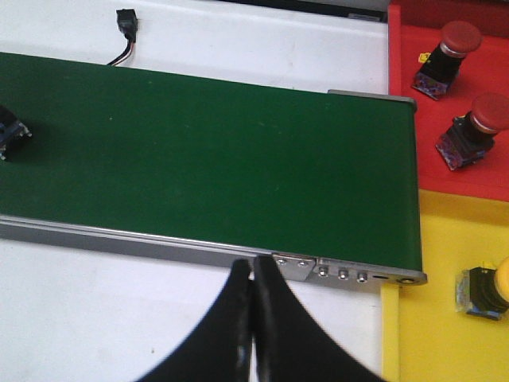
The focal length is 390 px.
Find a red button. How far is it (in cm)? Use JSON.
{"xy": [462, 37], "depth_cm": 36.6}
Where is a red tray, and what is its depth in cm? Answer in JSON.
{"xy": [416, 21], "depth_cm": 46.9}
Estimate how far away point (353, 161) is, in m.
0.318
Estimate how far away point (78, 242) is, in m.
0.320
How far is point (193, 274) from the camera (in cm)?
34.5
